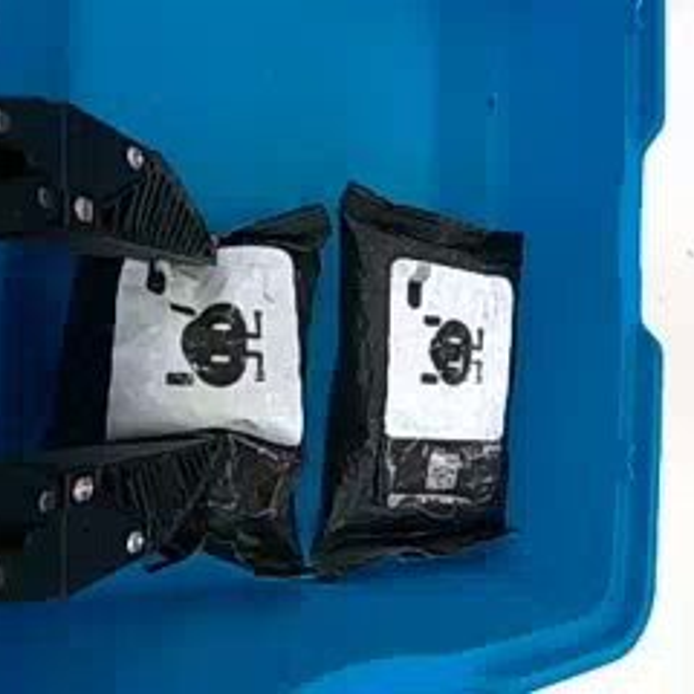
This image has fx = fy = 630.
- the black package at column 414, row 481 long side (cm): 12.5
